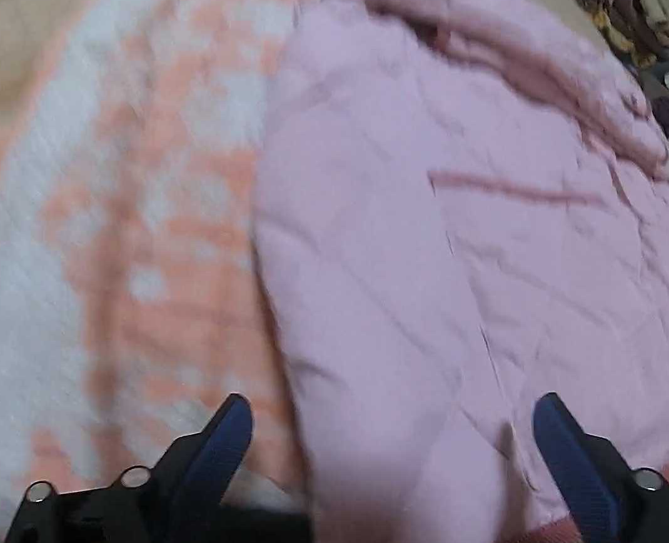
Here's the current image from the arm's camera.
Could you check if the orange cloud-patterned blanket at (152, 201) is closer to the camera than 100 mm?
no

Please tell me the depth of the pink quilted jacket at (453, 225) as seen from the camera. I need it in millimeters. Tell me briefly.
About 182 mm.

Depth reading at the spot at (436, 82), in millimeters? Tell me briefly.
About 239 mm.

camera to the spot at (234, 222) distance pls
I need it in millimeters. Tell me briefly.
Approximately 184 mm.

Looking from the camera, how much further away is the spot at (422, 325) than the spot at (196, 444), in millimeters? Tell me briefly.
54 mm more distance.

